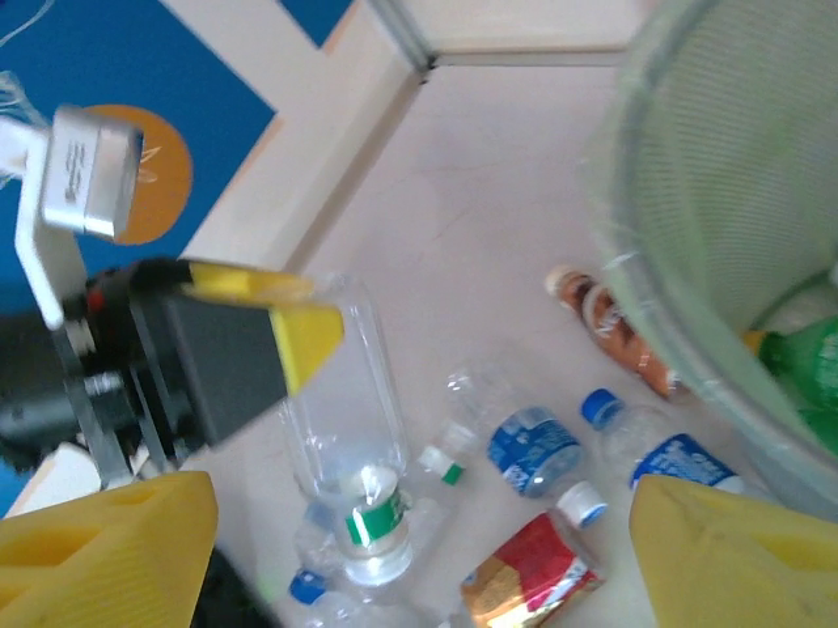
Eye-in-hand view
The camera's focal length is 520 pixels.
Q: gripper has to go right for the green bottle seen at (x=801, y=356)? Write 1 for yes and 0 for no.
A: 1
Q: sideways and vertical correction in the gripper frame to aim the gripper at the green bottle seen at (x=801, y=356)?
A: Go 24.6cm right and 10.1cm down.
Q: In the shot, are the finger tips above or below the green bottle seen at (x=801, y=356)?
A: The finger tips appear below the green bottle seen at (x=801, y=356) in the shot.
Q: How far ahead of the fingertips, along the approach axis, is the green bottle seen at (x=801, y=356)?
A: Close to 21.6cm.
